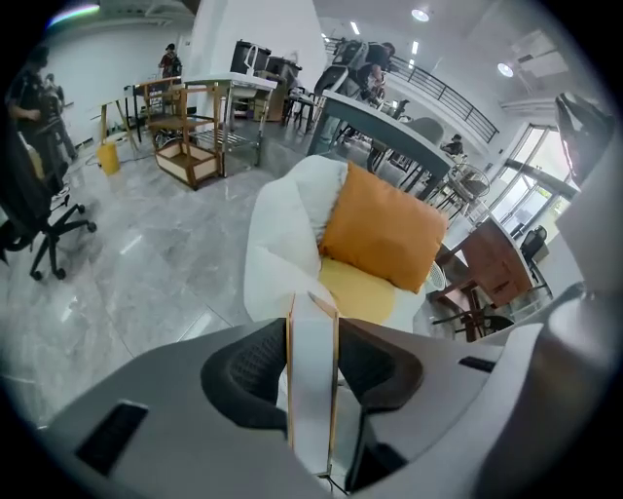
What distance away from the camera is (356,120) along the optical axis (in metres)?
0.57

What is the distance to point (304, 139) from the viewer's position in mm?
1476

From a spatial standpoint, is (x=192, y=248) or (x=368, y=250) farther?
(x=192, y=248)

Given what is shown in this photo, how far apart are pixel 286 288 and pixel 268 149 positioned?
4.771 ft

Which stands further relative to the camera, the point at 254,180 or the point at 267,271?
the point at 254,180

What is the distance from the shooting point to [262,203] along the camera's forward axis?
1.228ft

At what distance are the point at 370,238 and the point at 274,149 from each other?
127.2 centimetres

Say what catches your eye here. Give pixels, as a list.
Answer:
- office chair (38,214)

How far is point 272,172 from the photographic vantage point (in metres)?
1.40

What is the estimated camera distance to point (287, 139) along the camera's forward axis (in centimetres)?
131.8

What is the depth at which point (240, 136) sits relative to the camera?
1.22 metres

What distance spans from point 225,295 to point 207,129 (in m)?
1.79

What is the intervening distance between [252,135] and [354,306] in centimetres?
177.8

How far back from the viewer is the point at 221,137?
855mm

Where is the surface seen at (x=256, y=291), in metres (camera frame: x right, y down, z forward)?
(-0.114, 0.095, 0.293)

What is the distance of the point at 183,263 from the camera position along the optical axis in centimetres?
60.2

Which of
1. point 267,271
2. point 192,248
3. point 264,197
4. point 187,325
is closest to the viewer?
point 267,271

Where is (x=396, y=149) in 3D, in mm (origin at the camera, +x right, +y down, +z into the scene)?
(413, -468, 578)
